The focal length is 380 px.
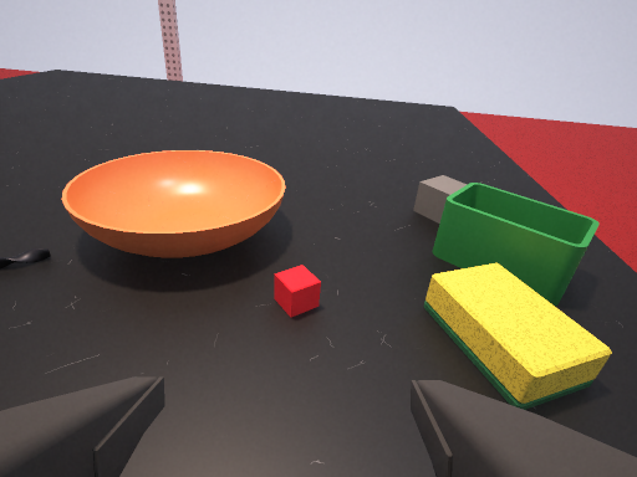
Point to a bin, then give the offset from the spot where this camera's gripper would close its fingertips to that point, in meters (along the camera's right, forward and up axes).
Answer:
[513,241], offset (0.163, 0.198, 0.039)

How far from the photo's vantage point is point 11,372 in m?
0.214

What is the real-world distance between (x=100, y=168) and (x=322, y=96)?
754 mm

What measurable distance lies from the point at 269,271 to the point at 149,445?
155 millimetres

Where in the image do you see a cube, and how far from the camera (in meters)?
(296, 290), 0.258 meters

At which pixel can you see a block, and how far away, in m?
(434,196), 0.408 m

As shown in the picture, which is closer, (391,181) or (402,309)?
(402,309)

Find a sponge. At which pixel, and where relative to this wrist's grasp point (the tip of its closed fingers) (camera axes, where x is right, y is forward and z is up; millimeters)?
(514, 334), offset (124, 121, -15)

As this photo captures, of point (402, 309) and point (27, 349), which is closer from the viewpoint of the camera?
point (27, 349)

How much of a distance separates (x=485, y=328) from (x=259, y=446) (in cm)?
14.5

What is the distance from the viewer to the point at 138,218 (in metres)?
0.364

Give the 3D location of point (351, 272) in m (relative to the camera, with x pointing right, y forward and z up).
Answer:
(0.028, 0.321, -0.029)

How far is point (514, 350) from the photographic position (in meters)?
0.213

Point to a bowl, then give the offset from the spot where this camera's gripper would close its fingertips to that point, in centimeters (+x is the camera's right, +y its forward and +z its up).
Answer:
(174, 201), offset (-14.1, 29.4, 8.0)

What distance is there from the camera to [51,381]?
0.210m

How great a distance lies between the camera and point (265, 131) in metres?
0.678

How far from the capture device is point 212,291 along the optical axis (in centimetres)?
28.7

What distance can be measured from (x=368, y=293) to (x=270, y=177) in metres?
0.162

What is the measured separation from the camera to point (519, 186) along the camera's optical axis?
529 mm

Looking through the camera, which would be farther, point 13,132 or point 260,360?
point 13,132

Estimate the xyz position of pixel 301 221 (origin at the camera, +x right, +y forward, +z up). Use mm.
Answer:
(-17, 393, 17)

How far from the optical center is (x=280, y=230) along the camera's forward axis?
37.4 centimetres
